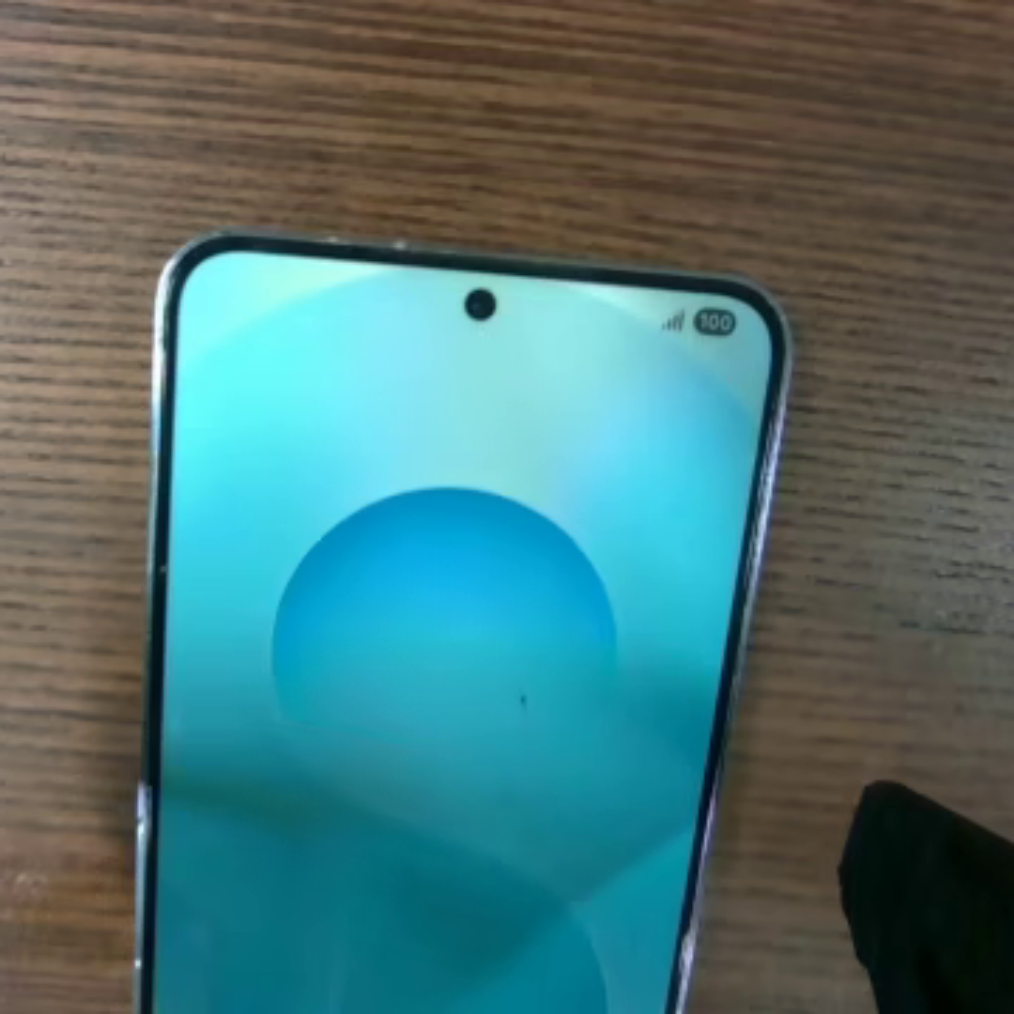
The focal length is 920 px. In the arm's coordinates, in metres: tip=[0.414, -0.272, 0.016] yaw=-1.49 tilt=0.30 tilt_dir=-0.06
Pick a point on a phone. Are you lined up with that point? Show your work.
Phone: at (471, 432)
Going straight down, the gripper lands at: (398, 755)
Gap right in the image ≈ 0.008 m
Gap up in the image ≈ 0.040 m
Image right, in the arm's axes = (cos(yaw), sin(yaw)) = (cos(-1.49), sin(-1.49)) = (0.081, -0.997)
Image up, in the arm's axes = (-sin(yaw), cos(yaw)) = (0.997, 0.081)
Move = gap right × image right + gap up × image up = 0.008 × (0.081, -0.997) + 0.040 × (0.997, 0.081) = (0.041, -0.005) m
Target = tip + move = (0.414, -0.272) + (0.041, -0.005) = (0.455, -0.277) m
Length of the move = √(0.041² + (-0.005)²) = 0.041 m
Lined up (within 0.02 m)? 0.041 ≥ 0.02, so no
